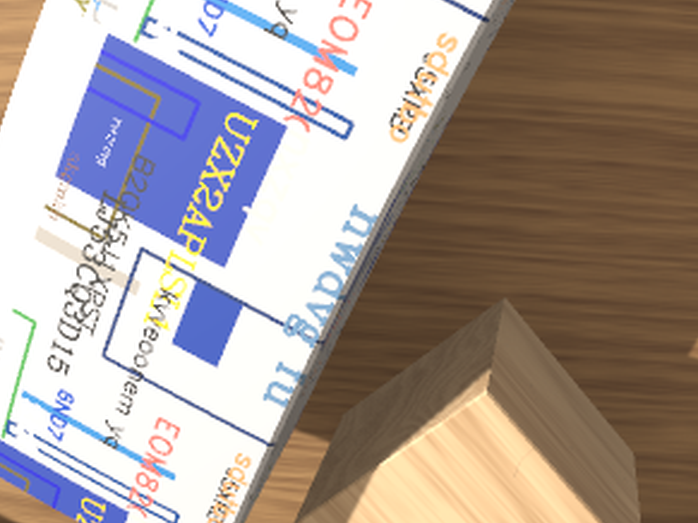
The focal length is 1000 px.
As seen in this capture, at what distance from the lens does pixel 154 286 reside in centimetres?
13.9

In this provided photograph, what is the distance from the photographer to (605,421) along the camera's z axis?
19.1cm

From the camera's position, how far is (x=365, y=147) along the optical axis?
0.413 feet

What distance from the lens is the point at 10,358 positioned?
148 mm

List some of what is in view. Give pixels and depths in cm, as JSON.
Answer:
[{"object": "box", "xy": [219, 135], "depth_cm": 13.0}, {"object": "block", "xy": [478, 495], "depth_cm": 15.5}]
